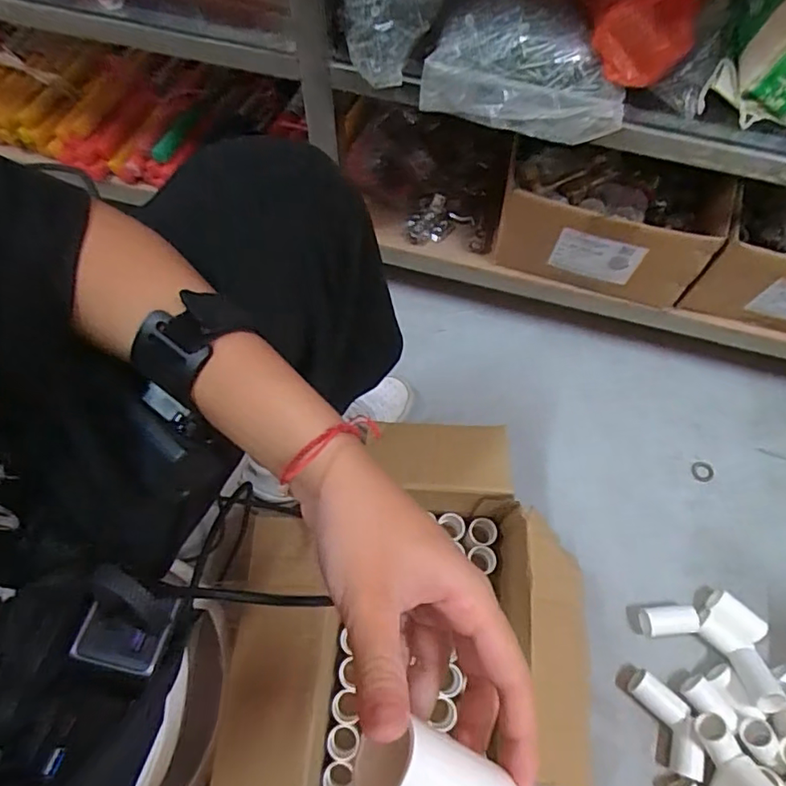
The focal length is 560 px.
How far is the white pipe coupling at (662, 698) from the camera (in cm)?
58.5
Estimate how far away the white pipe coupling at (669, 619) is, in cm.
61.9
